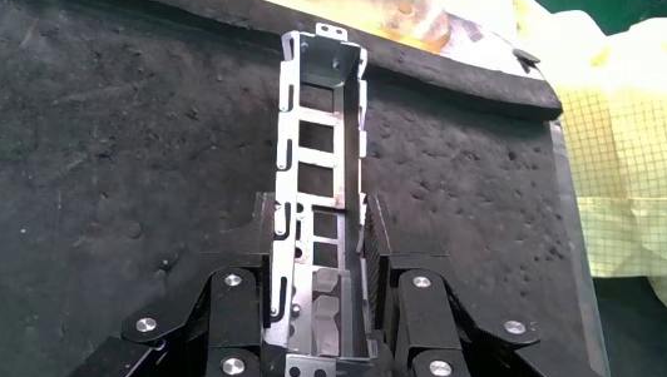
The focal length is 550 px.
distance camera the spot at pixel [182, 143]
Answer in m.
0.207 metres.
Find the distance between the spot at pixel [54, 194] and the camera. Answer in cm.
17.8 centimetres.
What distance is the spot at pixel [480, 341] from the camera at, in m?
0.107 metres.
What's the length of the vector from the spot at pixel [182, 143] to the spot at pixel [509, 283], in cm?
14.5 centimetres.
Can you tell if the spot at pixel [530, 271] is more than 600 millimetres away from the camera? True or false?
False.
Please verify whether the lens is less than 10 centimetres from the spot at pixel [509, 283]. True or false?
False.
